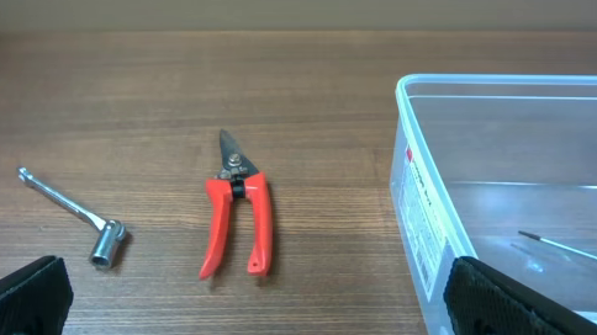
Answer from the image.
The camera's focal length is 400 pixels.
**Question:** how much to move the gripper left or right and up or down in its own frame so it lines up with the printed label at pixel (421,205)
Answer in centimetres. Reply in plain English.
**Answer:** To line the gripper up with the printed label at pixel (421,205) in its own frame, it should move 8.9 cm right and 6.0 cm down.

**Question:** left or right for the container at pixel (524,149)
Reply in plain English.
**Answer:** To bring the tool in line with the container at pixel (524,149), nudge it right.

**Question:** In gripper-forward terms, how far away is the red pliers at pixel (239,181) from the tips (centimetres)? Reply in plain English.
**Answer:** Moving straight along its axis, the tool tip reaches the level of the red pliers at pixel (239,181) after 21.6 cm.

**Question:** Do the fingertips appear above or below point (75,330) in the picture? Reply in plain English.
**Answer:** The fingertips appear above point (75,330) in the picture.

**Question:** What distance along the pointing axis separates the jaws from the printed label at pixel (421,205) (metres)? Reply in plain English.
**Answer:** Along the gripper's pointing direction, the printed label at pixel (421,205) lies ahead of the fingertips by 0.111 m.

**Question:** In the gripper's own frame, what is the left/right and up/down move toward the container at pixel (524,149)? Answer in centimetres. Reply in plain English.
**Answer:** To center the container at pixel (524,149) on the tool axis, the gripper moves 20.6 cm right and 7.6 cm down.

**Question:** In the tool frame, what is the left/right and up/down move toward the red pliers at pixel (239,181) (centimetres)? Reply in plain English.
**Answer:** The alignment correction needed for the red pliers at pixel (239,181) in the gripper frame is 1.9 cm left and 11.3 cm down.

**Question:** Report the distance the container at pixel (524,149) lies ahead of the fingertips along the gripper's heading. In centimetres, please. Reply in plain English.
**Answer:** Moving straight along its axis, the tool tip reaches the level of the container at pixel (524,149) after 20.4 cm.

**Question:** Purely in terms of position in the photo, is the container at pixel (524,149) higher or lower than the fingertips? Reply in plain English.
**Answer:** The container at pixel (524,149) is higher in the photo.

